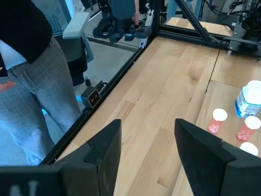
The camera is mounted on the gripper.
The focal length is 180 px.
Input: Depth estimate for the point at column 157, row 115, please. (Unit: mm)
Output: 487 millimetres
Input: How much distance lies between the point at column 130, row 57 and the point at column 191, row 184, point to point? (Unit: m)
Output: 0.617 metres
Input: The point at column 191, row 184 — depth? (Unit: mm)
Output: 88 millimetres
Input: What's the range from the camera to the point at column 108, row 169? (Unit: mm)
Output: 68 millimetres
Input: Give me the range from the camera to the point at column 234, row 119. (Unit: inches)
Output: 15.8 inches
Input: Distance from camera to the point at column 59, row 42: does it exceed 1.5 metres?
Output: no
